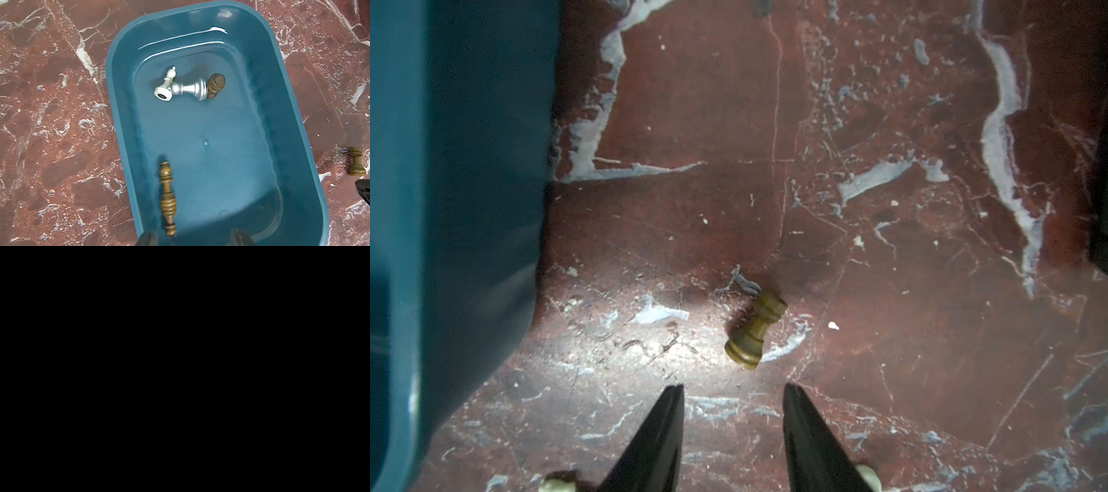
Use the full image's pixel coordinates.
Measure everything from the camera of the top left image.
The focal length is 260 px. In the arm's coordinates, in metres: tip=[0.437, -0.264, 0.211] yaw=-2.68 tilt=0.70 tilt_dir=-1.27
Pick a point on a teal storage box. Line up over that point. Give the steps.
Teal storage box: at (224, 170)
Where the gripper would land: (170, 187)
Error right in the picture ≈ 0.059 m
Error up in the picture ≈ 0.016 m
Picture right, in the arm's axes = (cos(yaw), sin(yaw)) = (cos(-2.68), sin(-2.68)) = (-0.895, -0.445)
Picture up, in the arm's axes = (-sin(yaw), cos(yaw)) = (0.445, -0.895)
Move = error right × picture right + error up × picture up = 0.059 × (-0.895, -0.445) + 0.016 × (0.445, -0.895) = (-0.046, -0.041) m
Target = tip + move = (0.437, -0.264) + (-0.046, -0.041) = (0.391, -0.305) m
Length of the move = √((-0.046)² + (-0.041)²) = 0.062 m
Already lined up (within 0.02 m)? 0.062 ≥ 0.02, so no
